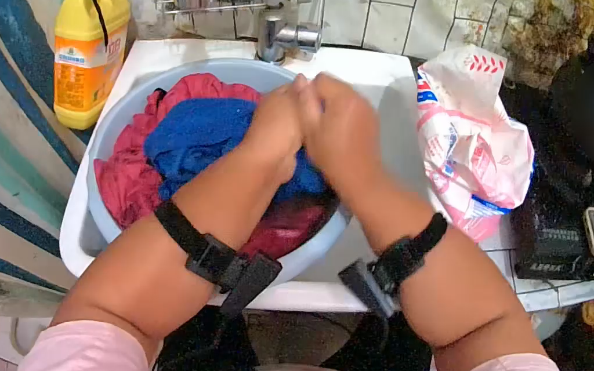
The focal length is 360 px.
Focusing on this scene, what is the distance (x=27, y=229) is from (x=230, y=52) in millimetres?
415

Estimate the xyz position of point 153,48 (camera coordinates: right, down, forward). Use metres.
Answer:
(-0.240, -0.228, 0.534)

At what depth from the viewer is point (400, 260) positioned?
33.1 centimetres

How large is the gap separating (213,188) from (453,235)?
0.23 m

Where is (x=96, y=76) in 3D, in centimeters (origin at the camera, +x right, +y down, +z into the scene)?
(-27.7, -14.7, 42.2)

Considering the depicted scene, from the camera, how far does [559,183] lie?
0.48 meters

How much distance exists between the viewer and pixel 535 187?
47.5cm

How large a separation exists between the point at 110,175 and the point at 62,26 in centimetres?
20.7

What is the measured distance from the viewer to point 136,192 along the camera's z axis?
0.38 m

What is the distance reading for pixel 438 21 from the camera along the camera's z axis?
1.713ft

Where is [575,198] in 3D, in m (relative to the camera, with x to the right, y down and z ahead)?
(0.451, 0.036, 0.446)

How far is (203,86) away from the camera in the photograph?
18.60 inches

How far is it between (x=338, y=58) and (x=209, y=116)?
257 millimetres

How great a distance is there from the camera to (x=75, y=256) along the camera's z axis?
35.1 cm

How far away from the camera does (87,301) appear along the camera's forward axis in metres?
0.25

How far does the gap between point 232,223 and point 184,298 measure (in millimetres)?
79

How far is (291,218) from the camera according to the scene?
0.43 metres

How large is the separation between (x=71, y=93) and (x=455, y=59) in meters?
0.51
